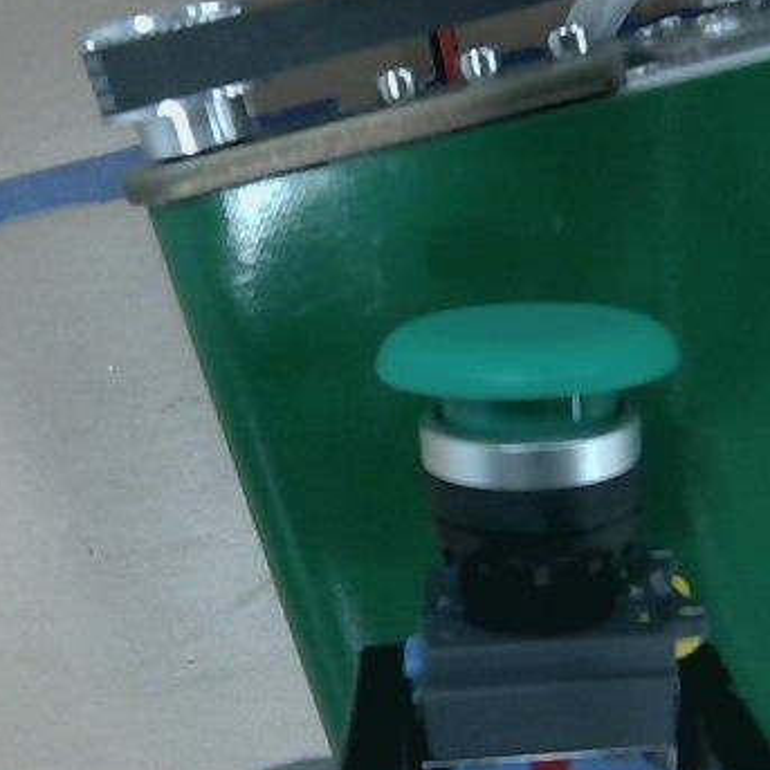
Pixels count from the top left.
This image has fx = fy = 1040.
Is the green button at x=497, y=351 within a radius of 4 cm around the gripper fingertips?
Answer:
no
